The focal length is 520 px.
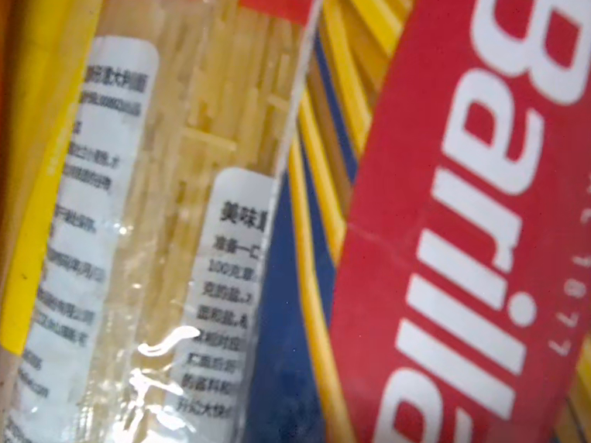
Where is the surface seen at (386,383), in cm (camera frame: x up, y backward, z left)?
(-1.9, -6.2, -1.1)

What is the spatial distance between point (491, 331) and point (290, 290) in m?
0.03

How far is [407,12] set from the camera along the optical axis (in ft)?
0.22

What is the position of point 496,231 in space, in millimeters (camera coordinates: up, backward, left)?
(-1, -60, -25)

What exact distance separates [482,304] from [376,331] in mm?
13

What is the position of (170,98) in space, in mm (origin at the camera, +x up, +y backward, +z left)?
(23, -113, 24)

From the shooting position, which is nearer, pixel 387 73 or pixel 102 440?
pixel 387 73

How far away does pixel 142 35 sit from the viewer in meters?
0.12

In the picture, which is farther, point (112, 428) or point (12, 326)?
point (12, 326)

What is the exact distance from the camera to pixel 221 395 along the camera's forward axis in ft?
0.35

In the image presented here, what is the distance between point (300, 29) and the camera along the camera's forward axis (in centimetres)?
10.8

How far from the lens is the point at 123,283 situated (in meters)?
0.11

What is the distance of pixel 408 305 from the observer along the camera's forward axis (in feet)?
0.20

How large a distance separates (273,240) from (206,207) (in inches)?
1.53

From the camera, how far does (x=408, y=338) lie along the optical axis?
0.202 ft

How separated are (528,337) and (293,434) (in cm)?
3.2

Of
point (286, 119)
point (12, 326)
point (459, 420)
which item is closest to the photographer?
point (459, 420)

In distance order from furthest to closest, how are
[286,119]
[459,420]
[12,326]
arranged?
[12,326] > [286,119] > [459,420]

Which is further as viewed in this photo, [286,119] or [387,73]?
[286,119]

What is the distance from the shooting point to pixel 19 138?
0.15 metres

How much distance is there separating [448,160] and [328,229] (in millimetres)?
17

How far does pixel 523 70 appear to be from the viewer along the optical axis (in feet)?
0.20
